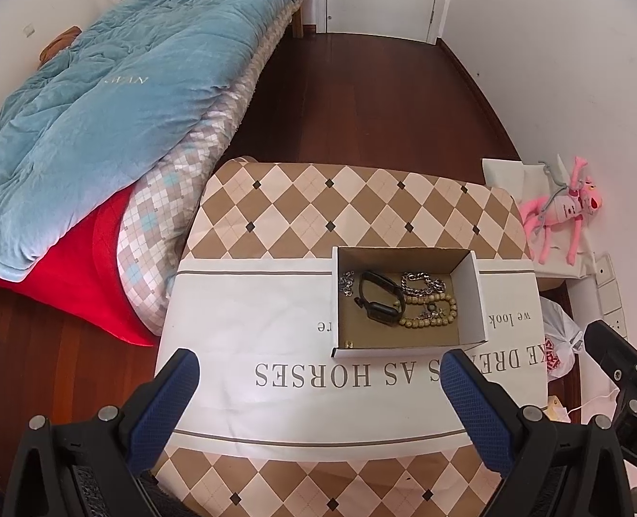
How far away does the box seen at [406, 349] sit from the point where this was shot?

29.4 cm

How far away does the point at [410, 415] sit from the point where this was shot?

31.5 cm

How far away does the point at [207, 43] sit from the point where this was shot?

48.3 cm

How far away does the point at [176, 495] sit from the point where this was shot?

25.6 cm

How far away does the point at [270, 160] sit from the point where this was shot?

110.8 cm

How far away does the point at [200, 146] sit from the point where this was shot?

52.5 cm

